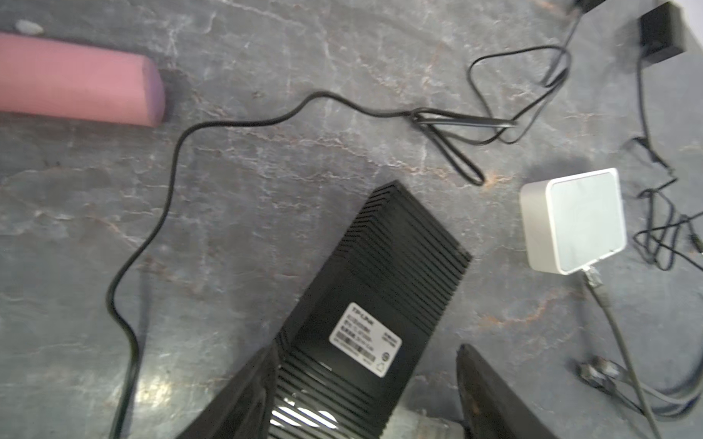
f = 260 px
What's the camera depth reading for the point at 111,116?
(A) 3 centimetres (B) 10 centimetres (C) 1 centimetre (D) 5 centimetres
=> (B)
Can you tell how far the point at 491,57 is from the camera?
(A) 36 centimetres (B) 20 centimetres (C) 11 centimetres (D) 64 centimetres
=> (B)
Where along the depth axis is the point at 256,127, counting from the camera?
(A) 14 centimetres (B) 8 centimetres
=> (A)
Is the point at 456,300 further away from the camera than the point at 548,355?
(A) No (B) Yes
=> (A)
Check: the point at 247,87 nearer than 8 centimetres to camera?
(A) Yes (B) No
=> (B)
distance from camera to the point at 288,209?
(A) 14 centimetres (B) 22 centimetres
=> (A)
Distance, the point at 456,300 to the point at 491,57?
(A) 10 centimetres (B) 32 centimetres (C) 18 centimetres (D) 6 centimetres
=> (C)
